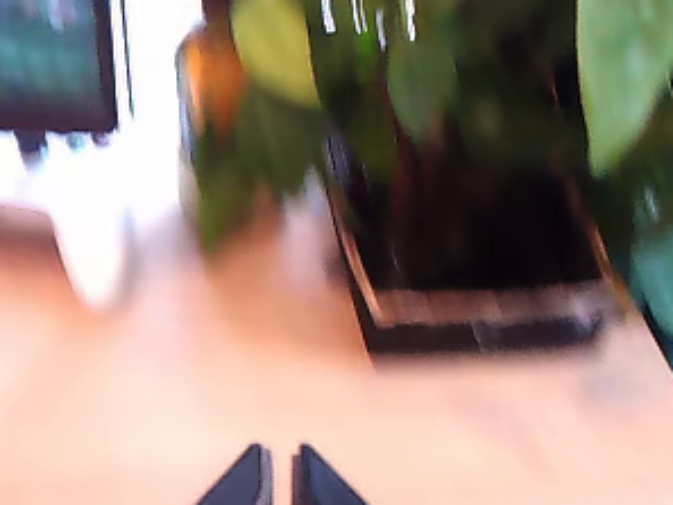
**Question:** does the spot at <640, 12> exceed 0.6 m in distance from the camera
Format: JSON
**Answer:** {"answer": false}

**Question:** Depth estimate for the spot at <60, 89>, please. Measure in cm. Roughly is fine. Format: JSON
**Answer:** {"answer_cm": 44}

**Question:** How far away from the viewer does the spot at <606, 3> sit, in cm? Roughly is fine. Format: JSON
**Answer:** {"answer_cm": 32}

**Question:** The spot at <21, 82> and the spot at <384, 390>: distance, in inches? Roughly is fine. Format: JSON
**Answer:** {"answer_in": 9}

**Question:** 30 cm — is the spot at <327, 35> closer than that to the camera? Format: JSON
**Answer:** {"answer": false}

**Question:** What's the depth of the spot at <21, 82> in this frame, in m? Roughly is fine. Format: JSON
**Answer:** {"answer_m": 0.44}

